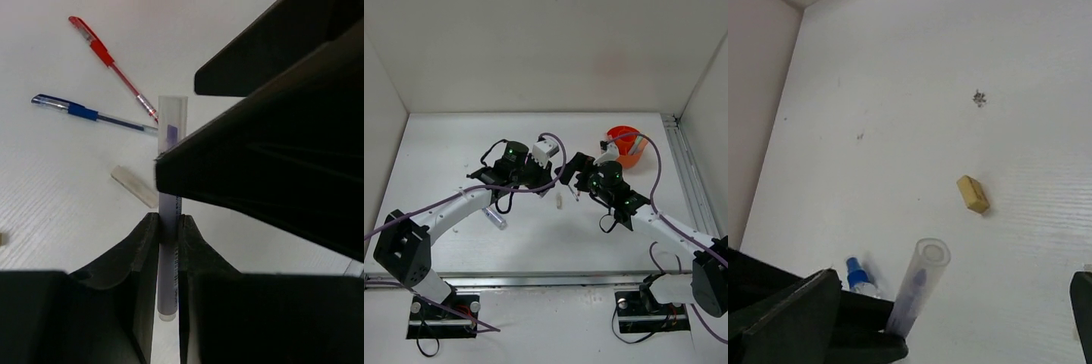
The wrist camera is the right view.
Left or right: which way must the jaws travel to line up with the blue-capped tube at (x=858, y=276)?
Going by the photo, left.

lateral delta fingertips to the yellow-beige stub at (x=973, y=193)
From here, 1.7cm to the right.

Give me the range from the camera to the yellow-beige stub at (x=973, y=193).
Approximately 36.8cm.

